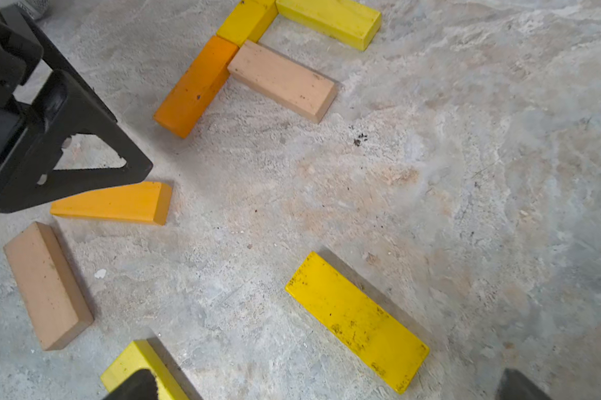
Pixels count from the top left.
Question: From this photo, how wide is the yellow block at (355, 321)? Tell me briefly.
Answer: 3.0 centimeters wide.

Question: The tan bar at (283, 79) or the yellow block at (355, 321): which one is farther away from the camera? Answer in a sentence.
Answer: That would be the tan bar.

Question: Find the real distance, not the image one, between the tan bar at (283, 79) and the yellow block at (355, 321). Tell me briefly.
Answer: Somewhere around 18.1 centimeters.

